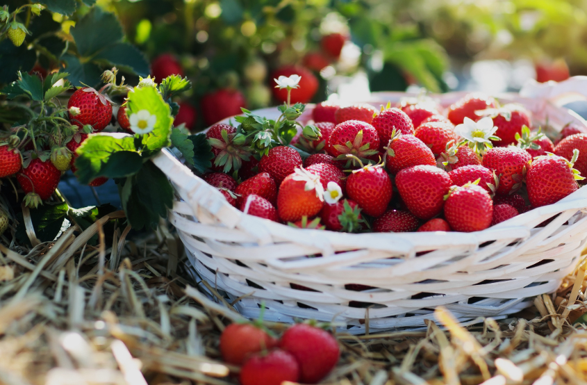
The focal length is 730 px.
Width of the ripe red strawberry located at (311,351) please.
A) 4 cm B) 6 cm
A
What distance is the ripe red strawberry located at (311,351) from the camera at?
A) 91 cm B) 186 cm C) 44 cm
C
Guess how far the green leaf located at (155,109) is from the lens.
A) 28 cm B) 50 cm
B
